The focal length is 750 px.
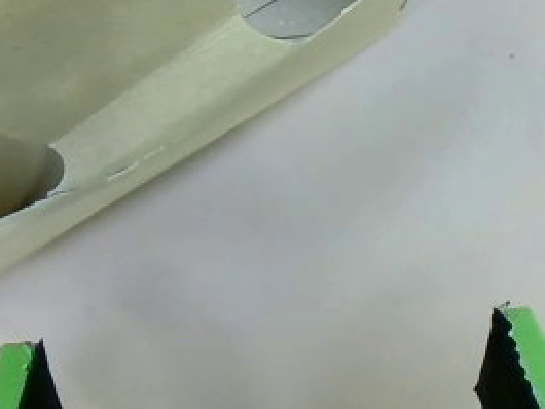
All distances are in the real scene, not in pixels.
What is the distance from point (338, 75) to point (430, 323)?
86 millimetres

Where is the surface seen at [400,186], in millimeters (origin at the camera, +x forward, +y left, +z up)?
(236, -41, 6)

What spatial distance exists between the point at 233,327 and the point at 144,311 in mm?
30

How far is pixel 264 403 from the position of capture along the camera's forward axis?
0.786 ft

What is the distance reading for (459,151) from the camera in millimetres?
235

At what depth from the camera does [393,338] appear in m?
0.236

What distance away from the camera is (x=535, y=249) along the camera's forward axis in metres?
0.232

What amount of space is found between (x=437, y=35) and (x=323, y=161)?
0.056 metres

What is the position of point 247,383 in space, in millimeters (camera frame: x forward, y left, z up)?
(240, 8, -59)

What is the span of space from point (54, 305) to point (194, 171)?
0.067m

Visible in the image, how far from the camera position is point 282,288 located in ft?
0.785

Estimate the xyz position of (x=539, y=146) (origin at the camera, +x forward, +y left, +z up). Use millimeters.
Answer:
(233, -87, 18)

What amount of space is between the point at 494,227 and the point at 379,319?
0.156 feet

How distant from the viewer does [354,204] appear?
0.238m

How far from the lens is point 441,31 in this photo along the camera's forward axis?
23.6 cm

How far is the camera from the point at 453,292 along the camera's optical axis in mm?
235

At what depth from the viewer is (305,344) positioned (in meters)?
0.239

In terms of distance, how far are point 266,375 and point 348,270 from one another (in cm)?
4.3
